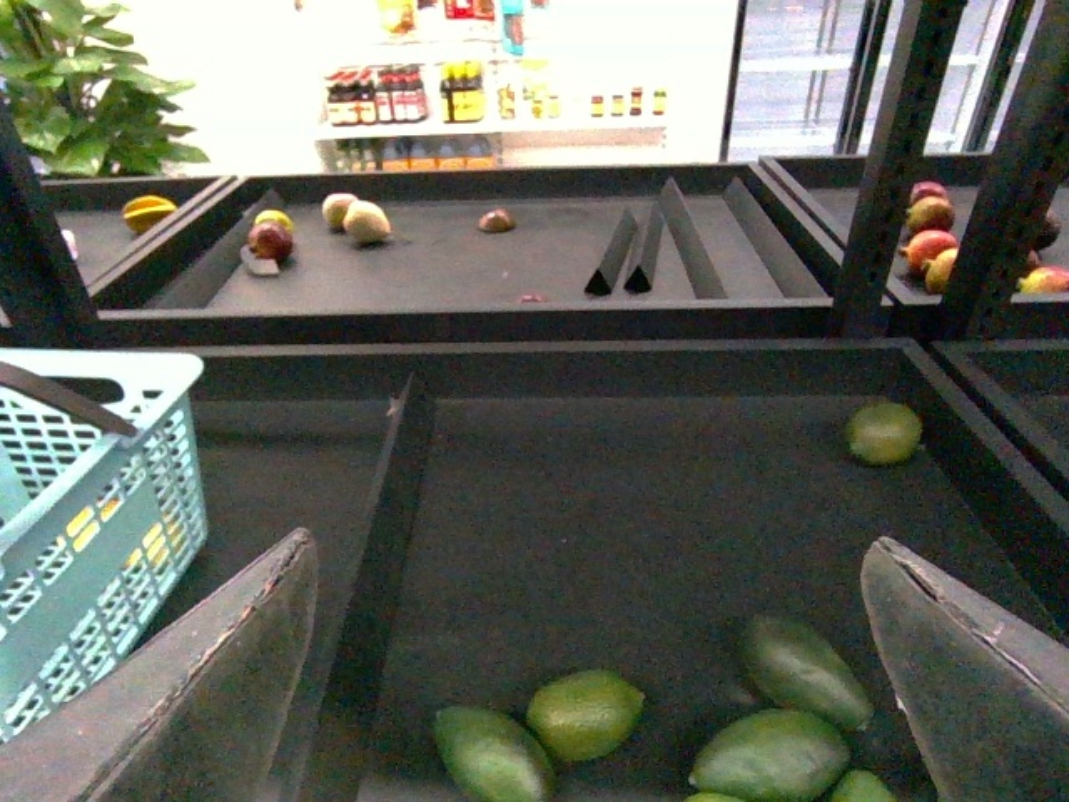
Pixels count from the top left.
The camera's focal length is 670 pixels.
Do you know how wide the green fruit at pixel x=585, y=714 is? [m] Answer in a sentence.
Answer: The breadth of the green fruit at pixel x=585, y=714 is about 0.072 m.
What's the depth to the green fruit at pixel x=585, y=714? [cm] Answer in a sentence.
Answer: Along the camera's viewing axis, the green fruit at pixel x=585, y=714 is 45.2 cm out.
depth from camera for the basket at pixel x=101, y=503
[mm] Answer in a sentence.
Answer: The distance from the camera to the basket at pixel x=101, y=503 is 462 mm.
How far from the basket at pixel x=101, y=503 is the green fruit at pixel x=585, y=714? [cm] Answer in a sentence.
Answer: As the crow flies, the green fruit at pixel x=585, y=714 to the basket at pixel x=101, y=503 is 36.7 cm.
